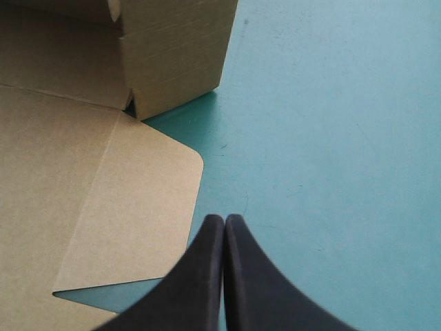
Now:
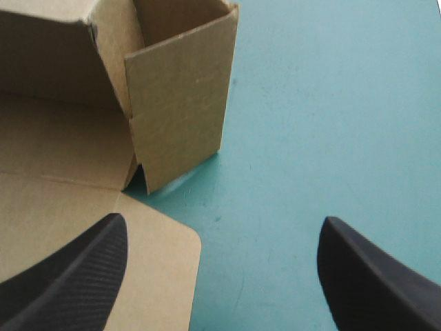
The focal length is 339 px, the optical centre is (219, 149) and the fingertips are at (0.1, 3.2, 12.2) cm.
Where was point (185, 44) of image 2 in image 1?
out of view
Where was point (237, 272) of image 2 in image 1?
[241, 195]
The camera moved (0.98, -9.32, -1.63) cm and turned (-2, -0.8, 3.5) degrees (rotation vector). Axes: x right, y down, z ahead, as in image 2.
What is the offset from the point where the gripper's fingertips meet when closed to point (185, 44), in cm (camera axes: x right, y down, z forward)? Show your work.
Match in image 1: out of view, so can't triangulate
Depth by eye ≈ 23.5 cm
Right of the camera = (x - centre x) × depth / focal length = (185 - 219) × 23.5 / 339 = -2.4 cm
Down from the camera = (y - centre y) × depth / focal length = (44 - 149) × 23.5 / 339 = -7.3 cm
From the fingertips = (right, down, depth) - fingertips = (-2.4, -7.3, 23.5) - (0.1, 3.2, 12.2) = (-2.5, -10.5, 11.3) cm
Between the fingers? no
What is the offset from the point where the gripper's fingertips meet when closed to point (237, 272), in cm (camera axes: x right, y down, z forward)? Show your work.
Match in image 1: (241, 195)
Lens distortion: small
With the camera's turn undone = (241, 195) rotated by (2, 0.8, -3.5) degrees = (248, 181)
Parallax in y = 181 - 272 = -91 px
Pixels from centre = 181 - 149 = 32 px
Depth = (focal length × move down - pixels from centre × move ahead) / parallax = (339 × (-9.32) - 32 × (-1.63)) / (-91) = (-3159.48 - (-52.16)) / (-91) = -3107.32 / (-91) = 34.1 cm
Right of the camera = (x - centre x) × depth / focal length = (237 - 219) × 34.1 / 339 = 1.8 cm
Down from the camera = (y - centre y) × depth / focal length = (272 - 149) × 34.1 / 339 = 12.4 cm
From the fingertips = (right, down, depth) - fingertips = (1.8, 12.4, 34.1) - (0.1, 3.2, 12.2) = (1.7, 9.2, 21.9) cm
Between the fingers? no
